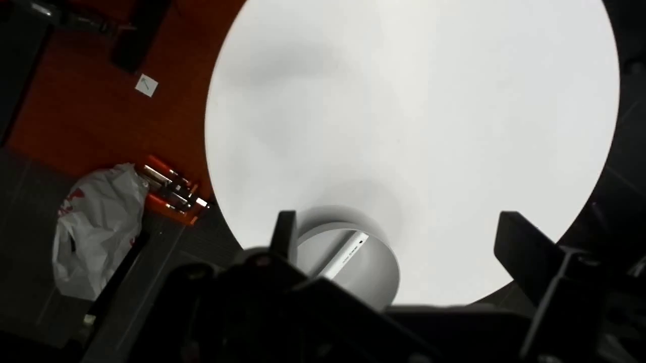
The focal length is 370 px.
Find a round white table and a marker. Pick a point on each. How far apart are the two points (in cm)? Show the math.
Round white table: pixel (479, 126), depth ≈ 53.8 cm
Marker: pixel (345, 255), depth ≈ 50.9 cm
Gap in the image plane ≈ 26.6 cm
Depth gap = 53.8 - 50.9 = 2.9 cm
Total distance = sqrt(gap in the image plane^2 + depth gap^2) = sqrt(26.6^2 + 2.9^2) = 26.8 cm
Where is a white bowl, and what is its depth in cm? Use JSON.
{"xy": [378, 274], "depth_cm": 54.7}
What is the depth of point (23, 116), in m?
1.106
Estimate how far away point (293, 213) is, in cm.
15.0
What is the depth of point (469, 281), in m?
0.633
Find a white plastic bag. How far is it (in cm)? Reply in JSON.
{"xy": [101, 231], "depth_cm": 98.2}
